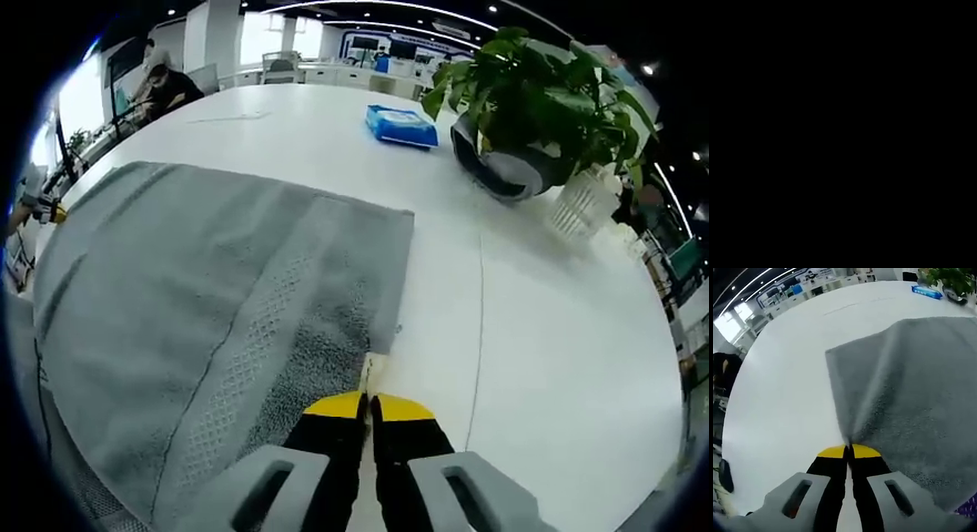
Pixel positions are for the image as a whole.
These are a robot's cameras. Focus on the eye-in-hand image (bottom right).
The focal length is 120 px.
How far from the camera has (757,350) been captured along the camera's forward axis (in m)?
0.389

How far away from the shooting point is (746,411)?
21.2 centimetres

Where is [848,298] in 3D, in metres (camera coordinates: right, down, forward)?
(0.015, -0.467, 0.383)

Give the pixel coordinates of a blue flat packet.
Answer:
(927, 291)

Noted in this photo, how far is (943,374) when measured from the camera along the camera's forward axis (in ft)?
0.396

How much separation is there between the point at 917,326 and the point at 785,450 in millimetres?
337

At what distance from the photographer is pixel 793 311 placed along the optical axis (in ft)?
1.769

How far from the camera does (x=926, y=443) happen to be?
9.7 cm

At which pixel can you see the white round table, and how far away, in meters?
(787, 394), 0.189 meters

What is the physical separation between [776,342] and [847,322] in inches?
10.68

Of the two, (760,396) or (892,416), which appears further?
(760,396)

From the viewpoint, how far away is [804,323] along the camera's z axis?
0.337m

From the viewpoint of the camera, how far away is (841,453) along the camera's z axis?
0.092m

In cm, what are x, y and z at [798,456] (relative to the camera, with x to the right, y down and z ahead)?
(-6.1, 7.5, 13.4)

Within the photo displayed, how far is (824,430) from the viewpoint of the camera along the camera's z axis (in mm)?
142

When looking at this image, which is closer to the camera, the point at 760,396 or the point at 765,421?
the point at 765,421

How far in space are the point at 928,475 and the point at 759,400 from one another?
0.318 metres

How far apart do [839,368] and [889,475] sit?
15.9 centimetres

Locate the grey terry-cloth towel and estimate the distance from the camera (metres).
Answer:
(929, 394), 0.119 metres

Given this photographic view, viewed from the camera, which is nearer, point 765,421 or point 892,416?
point 892,416
